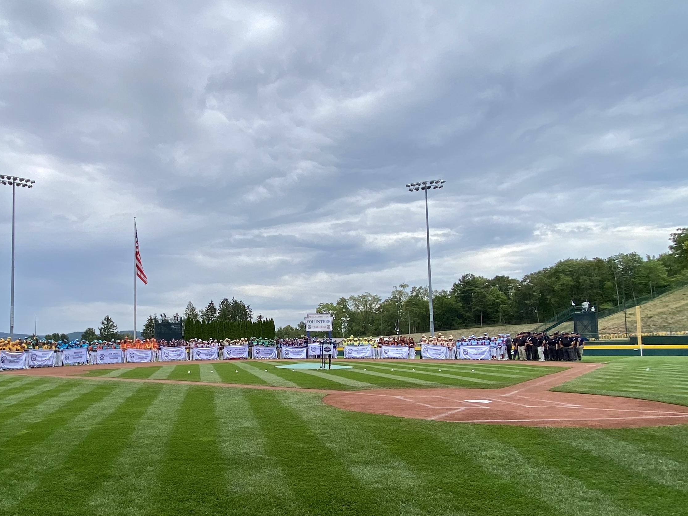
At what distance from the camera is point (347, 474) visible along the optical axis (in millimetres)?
6712

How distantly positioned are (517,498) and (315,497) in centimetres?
223

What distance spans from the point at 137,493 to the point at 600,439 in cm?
746

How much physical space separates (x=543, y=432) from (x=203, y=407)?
7174mm

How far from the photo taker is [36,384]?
16.8 meters

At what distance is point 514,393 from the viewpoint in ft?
53.2

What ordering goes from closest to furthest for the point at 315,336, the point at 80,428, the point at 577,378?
1. the point at 80,428
2. the point at 577,378
3. the point at 315,336

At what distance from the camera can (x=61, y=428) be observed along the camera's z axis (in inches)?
345

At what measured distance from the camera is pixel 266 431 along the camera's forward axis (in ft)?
30.0

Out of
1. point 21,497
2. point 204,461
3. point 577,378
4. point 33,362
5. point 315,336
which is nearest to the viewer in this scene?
point 21,497

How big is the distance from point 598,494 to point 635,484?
28.3 inches

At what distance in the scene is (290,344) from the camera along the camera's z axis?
151ft

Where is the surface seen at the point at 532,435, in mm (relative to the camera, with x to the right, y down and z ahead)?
(3103, 3117, 9447)

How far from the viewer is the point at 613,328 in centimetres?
6744

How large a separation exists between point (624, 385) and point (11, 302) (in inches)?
1523

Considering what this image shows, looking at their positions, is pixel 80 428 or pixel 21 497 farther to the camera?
pixel 80 428

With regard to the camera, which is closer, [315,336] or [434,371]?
[434,371]

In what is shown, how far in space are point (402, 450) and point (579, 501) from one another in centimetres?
262

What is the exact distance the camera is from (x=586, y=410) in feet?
41.3

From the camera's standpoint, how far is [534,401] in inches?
560

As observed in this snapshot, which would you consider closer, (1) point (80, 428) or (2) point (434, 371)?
(1) point (80, 428)

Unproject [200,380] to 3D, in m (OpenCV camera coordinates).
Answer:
(-5.93, 5.10, 20.03)

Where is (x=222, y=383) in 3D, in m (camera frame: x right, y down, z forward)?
(-4.61, 4.81, 18.54)
